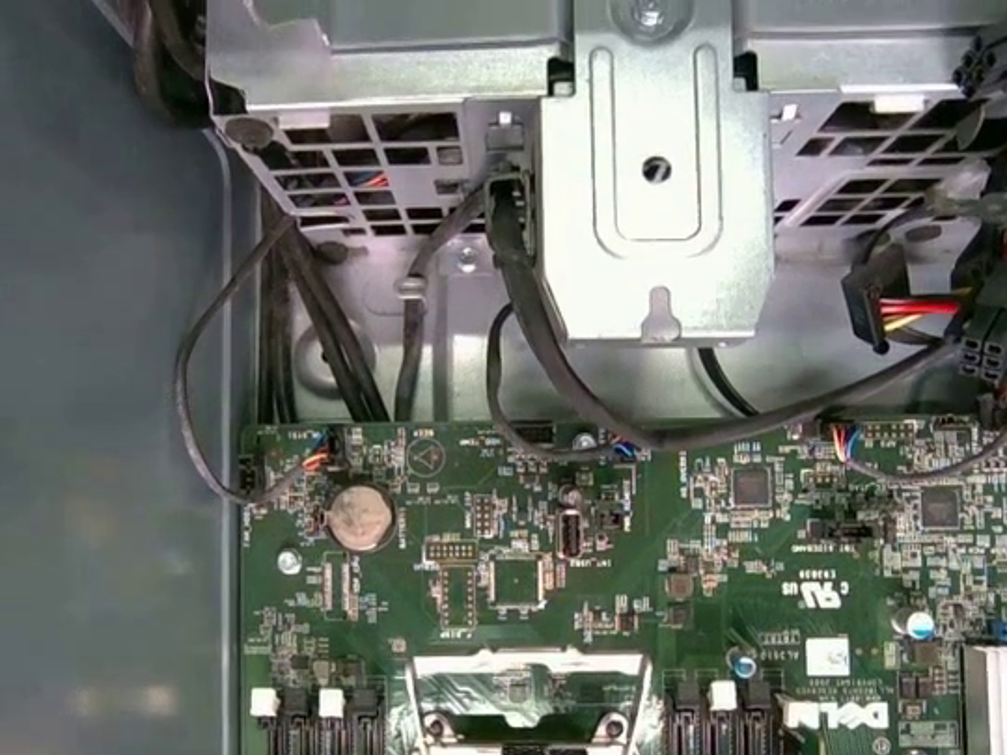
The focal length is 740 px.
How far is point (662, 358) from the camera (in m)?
0.25
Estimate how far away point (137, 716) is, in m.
0.18
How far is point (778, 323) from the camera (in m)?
0.25
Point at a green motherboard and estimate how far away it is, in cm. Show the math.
Pixel: (748, 619)
Opposite edges: (240, 656), (968, 660)
Size in the image = sqrt((968 - 240)^2 + (660 - 656)^2) = 728 px
True size ≈ 22.8 cm
Depth = focal length * true size / size in the image = 740 * 22.8 / 728 = 23.2 cm
